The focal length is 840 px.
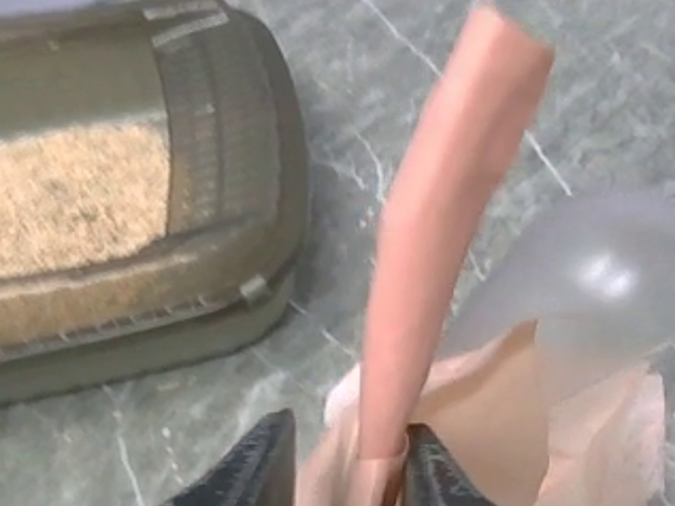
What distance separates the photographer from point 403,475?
0.134 metres

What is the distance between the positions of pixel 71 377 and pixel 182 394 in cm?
5.8

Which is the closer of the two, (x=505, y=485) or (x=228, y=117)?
(x=505, y=485)

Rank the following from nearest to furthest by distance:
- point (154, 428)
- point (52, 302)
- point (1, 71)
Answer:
point (52, 302)
point (154, 428)
point (1, 71)

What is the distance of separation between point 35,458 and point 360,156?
274mm

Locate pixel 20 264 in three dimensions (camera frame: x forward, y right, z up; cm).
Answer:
(50.1, -18.6, -0.8)

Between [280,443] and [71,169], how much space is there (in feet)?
1.561

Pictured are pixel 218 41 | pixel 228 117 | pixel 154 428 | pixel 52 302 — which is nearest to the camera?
pixel 52 302

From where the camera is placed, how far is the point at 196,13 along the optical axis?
536mm

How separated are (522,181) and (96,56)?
0.289 m

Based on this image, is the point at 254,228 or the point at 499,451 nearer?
the point at 499,451

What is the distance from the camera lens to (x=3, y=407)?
18.05 inches

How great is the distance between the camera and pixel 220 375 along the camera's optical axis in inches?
17.90

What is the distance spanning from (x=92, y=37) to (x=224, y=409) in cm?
26.9

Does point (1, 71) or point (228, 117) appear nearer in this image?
point (228, 117)

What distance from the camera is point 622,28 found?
0.617 meters

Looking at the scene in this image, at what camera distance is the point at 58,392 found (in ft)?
1.491

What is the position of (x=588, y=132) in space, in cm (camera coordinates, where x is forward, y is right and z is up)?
(54.7, 16.5, 7.8)

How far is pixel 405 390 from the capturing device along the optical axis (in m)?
0.132

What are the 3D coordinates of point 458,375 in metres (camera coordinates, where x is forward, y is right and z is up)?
(0.168, 0.025, -0.025)

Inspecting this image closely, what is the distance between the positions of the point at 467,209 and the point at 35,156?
20.13 inches

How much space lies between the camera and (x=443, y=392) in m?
0.165

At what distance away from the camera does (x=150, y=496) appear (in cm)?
41.1
